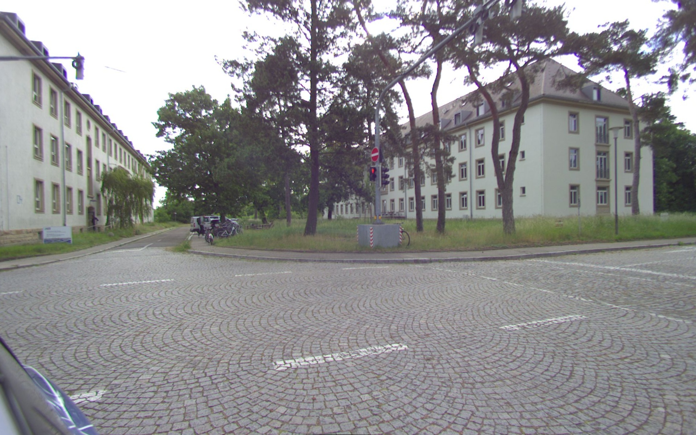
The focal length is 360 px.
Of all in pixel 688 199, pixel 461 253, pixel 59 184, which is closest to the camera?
pixel 461 253

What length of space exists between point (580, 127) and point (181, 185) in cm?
3771

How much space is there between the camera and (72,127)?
1203 inches

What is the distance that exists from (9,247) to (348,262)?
66.9 ft

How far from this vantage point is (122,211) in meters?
38.4

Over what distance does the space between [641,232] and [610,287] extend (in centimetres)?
1536

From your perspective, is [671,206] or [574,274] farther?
[671,206]

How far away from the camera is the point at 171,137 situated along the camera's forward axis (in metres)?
32.9

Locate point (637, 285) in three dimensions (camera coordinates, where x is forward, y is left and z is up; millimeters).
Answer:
(7484, -6092, -1393)

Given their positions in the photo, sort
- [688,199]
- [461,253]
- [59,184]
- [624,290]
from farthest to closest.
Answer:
1. [688,199]
2. [59,184]
3. [461,253]
4. [624,290]

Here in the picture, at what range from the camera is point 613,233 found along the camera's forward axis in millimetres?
17966

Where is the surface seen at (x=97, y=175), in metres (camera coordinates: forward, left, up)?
(38.22, 25.91, 4.19)

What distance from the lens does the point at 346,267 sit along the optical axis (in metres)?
11.4

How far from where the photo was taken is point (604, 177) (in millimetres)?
36974

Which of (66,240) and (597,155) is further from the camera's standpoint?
(597,155)

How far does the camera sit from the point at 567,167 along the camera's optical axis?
35.0 metres

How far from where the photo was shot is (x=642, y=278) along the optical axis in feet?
27.2

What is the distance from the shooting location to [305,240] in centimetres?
1977

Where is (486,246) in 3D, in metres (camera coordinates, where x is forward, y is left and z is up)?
(15.09, -6.01, -1.24)

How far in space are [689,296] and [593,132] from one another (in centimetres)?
3686

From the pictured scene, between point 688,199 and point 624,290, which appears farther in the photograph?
point 688,199

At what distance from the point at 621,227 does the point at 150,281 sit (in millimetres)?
20759

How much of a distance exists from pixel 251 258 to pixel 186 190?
19.2m
